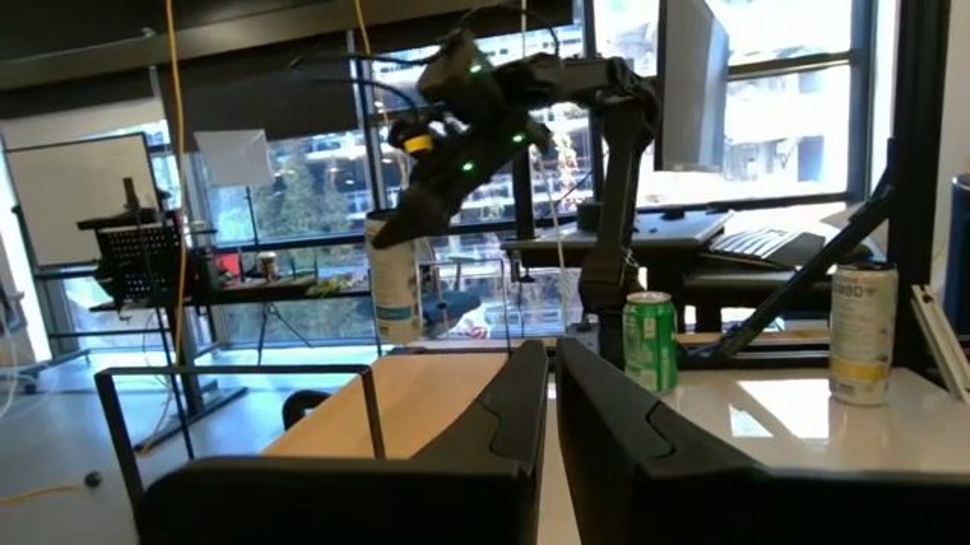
farther from viewpoint the whiteboard at (65, 174) vs the slim can at (867, 280):
whiteboard
direct distance the green can at (647, 311)–the whiteboard at (65, 174) (cm):
382.9
the slim can at (867, 280) size along longest axis (cm):
15.8
